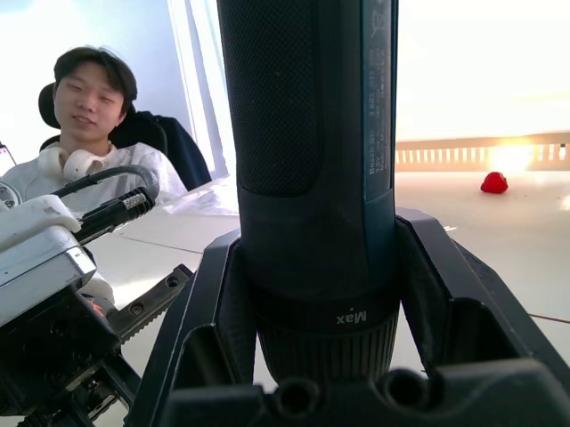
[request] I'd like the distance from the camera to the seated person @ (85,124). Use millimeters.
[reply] Approximately 853 millimeters
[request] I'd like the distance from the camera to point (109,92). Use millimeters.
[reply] Approximately 858 millimeters
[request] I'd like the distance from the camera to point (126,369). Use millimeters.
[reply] Approximately 139 millimeters
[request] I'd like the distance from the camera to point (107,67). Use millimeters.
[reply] Approximately 844 millimeters
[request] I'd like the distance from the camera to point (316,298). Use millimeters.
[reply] Approximately 75 millimeters
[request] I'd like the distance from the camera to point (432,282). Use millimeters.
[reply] Approximately 64 millimeters
